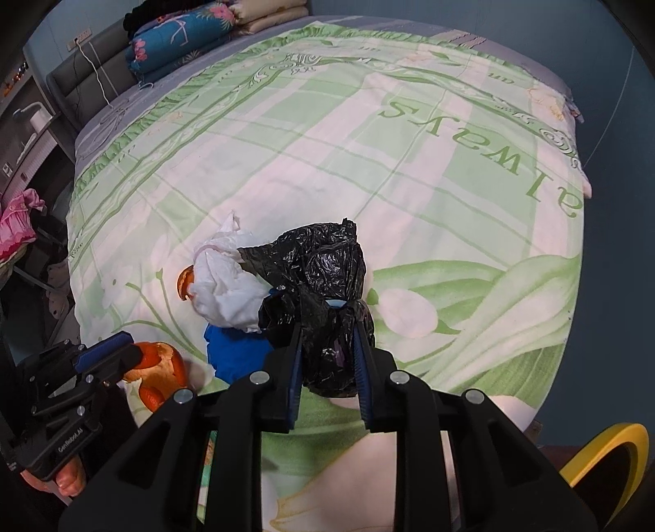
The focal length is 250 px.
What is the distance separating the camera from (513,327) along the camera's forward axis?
172mm

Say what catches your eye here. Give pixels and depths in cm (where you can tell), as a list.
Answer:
- crumpled black plastic bag (324, 287): 14.0 cm
- yellow-rimmed bin (606, 450)

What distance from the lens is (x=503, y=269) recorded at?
0.20m

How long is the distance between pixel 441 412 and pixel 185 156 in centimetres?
46.9

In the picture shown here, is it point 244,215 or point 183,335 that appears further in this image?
point 244,215

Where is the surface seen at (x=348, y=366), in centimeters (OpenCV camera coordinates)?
(0.9, 4.8, 11.2)

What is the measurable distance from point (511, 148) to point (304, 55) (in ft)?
1.90

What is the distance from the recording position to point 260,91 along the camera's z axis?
0.43 metres

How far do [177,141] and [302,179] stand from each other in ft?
1.08

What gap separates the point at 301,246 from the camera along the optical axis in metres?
0.17

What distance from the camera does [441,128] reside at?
291 millimetres

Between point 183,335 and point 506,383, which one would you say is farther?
point 183,335

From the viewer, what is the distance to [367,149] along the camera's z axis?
29.0 cm

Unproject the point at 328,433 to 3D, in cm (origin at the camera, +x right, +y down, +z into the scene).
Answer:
(-0.1, 12.5, 15.6)

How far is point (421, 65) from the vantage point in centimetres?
40.6

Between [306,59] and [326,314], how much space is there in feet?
2.19

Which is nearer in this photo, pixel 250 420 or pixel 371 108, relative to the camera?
pixel 250 420

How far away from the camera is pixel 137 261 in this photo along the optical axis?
0.837 ft
